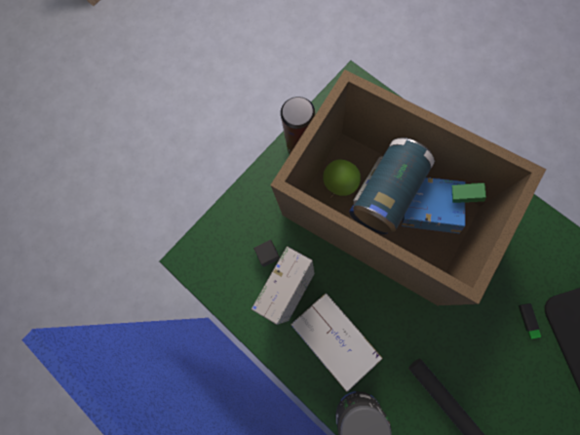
Looking at this photo, is the block near (468, 193) farther from the camera than the cube near (266, 253)? Answer: Nope.
In this photo, does the box near (436, 208) lie less than 410 millimetres from the point the shot was taken from? Answer: Nope.
Which is nearer to the camera, would you say: the spot at (329, 140) or the spot at (17, 222)? Tell me briefly. Answer: Should be the spot at (329, 140).
How far back from the lens is the plug near (529, 320)? Answer in a sentence. Answer: That's 607 millimetres.
Where along the depth axis is the spot at (577, 327), counting from the camera? Tell me briefly. Answer: Somewhere near 600 millimetres.
Camera-to-spot at (475, 185) range? Answer in a sentence. Answer: I'd estimate 537 millimetres.
From this vantage point, how far off is the spot at (284, 112)? Answer in a sentence. Answer: The spot at (284, 112) sits about 586 millimetres away.
Say whether the spot at (363, 392) is located less than 430 millimetres from the camera that shot this. Answer: Nope.
